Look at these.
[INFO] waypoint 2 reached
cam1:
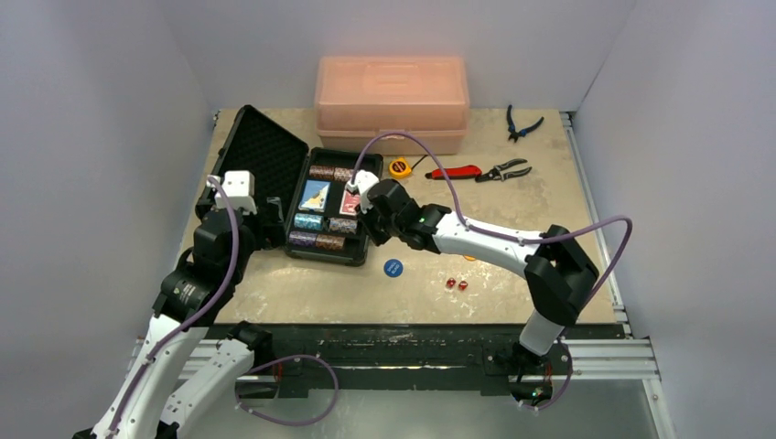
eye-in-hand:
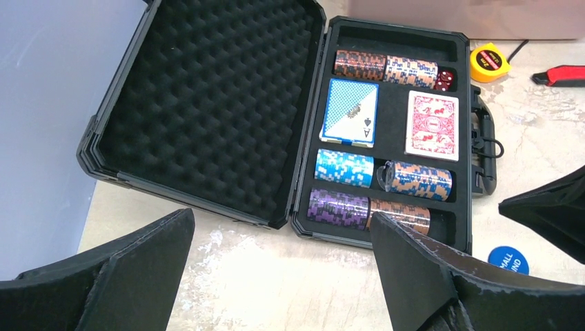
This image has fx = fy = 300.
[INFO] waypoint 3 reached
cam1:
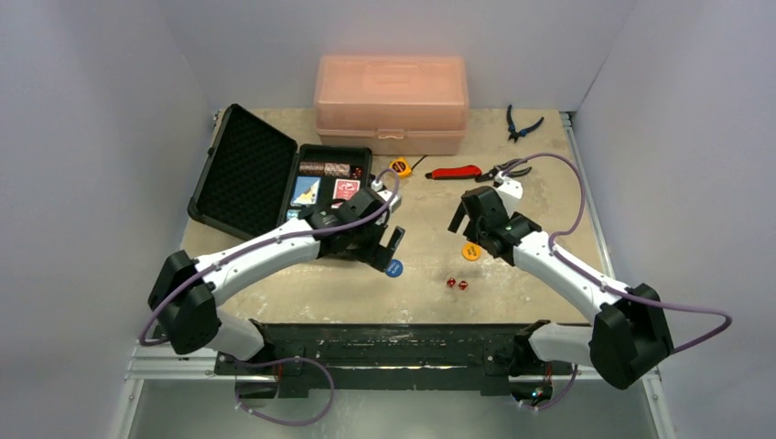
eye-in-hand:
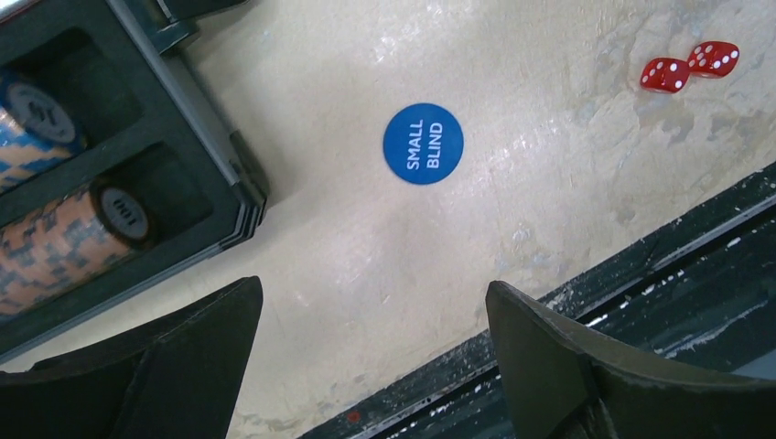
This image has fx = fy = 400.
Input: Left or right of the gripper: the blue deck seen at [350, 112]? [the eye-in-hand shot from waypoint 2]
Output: right
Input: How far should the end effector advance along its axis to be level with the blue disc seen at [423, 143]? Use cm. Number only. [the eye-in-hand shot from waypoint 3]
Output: 11.3
